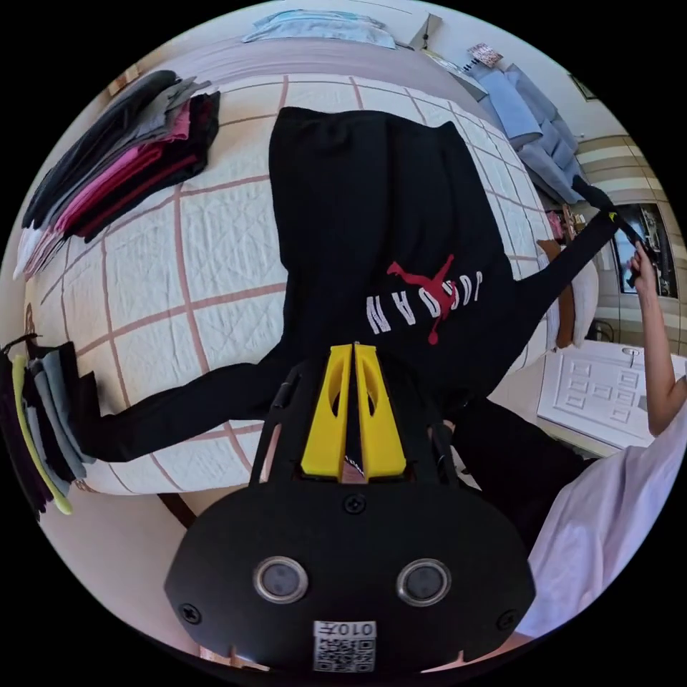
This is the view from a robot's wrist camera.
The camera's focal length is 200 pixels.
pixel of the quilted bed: [229, 243]
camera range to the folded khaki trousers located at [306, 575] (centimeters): Not found
